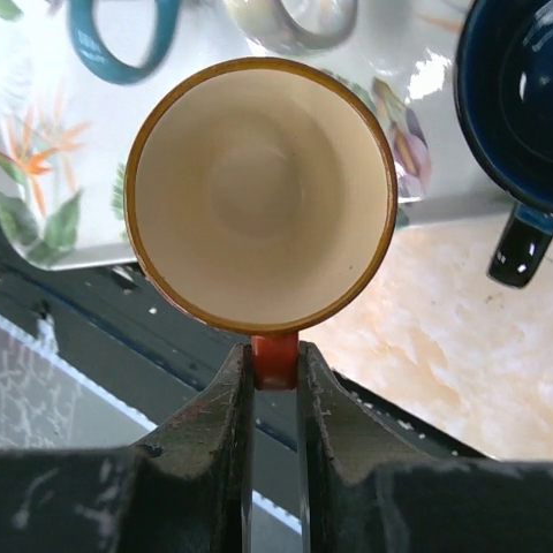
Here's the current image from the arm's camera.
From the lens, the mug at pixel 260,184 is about 13 centimeters away.
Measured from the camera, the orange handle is 13 centimeters away.
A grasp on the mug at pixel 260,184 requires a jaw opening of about 6 centimeters.
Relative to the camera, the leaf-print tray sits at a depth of 35 centimeters.
